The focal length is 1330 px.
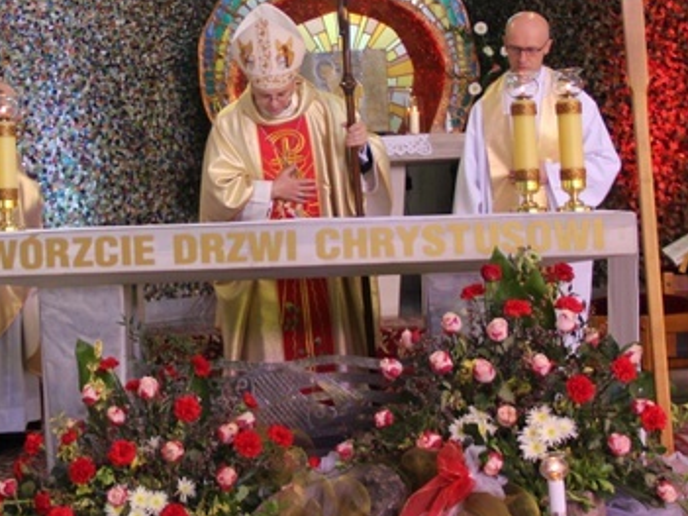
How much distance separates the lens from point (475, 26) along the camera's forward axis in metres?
9.61

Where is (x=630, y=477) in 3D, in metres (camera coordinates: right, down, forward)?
(0.80, 0.61, 3.85)

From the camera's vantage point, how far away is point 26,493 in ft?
12.7

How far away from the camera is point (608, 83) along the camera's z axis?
8.70 meters

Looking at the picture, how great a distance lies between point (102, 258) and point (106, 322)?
41 cm

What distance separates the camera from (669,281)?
7631 millimetres

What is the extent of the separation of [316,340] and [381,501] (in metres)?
1.62

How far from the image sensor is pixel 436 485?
12.0ft

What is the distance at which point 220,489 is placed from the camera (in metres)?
3.76

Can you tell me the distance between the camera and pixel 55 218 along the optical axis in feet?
27.7

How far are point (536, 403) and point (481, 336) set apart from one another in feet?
0.96

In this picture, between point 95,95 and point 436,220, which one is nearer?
point 436,220

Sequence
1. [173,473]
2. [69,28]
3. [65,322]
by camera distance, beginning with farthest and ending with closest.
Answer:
[69,28]
[65,322]
[173,473]

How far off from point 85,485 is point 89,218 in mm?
5341

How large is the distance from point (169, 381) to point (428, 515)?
867mm

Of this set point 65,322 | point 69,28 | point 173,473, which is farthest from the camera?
point 69,28

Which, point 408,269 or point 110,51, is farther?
point 110,51

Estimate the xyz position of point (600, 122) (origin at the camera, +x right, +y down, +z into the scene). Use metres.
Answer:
(1.06, -0.57, 5.63)

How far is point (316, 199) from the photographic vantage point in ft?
17.3

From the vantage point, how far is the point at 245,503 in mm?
3822

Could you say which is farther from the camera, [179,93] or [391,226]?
[179,93]

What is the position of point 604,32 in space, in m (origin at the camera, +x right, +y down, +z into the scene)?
(1.68, -1.46, 8.72)

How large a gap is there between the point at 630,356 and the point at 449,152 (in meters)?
5.26
